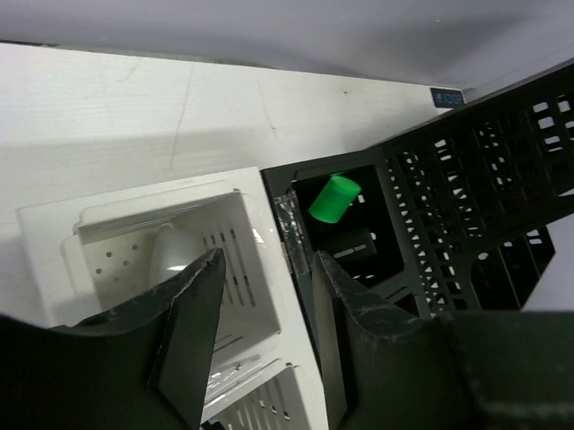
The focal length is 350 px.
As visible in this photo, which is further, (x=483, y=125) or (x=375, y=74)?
(x=375, y=74)

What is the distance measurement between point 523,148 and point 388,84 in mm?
259

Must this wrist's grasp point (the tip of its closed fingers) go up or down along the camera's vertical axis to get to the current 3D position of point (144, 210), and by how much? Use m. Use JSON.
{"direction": "up", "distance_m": 0.020}

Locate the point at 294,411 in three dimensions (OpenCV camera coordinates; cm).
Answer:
(0.8, 10.2, 18.4)

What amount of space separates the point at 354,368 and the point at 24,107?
27.9cm

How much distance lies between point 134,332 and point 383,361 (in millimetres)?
44

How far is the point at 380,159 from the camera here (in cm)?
24.7

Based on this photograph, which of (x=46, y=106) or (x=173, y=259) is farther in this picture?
(x=46, y=106)

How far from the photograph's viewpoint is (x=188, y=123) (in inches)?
12.24

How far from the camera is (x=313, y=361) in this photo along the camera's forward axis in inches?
7.37

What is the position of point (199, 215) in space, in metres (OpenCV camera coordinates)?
(-0.048, -0.002, 0.208)

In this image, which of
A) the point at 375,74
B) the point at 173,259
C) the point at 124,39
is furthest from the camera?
the point at 375,74

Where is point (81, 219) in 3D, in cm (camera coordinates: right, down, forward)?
(-7.7, 0.0, 13.6)

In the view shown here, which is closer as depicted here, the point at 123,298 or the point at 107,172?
the point at 123,298

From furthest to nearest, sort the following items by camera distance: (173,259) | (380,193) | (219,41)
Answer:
(219,41), (380,193), (173,259)

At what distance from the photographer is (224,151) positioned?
327 millimetres

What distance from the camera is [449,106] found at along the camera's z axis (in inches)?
23.43

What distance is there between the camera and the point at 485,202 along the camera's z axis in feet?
1.065

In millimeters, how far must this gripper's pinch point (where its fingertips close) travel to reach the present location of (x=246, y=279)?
45

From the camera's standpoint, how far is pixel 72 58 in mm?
265

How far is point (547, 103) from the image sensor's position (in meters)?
0.263

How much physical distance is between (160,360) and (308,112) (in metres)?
0.360

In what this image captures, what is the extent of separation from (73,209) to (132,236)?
114mm

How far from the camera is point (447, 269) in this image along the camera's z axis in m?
0.385

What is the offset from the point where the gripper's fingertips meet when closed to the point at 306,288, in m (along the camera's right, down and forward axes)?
(0.020, 0.021, 0.044)

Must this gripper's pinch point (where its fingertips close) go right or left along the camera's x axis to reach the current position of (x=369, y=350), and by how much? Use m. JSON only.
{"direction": "right", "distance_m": 0.020}

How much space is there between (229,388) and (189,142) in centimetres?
21.5
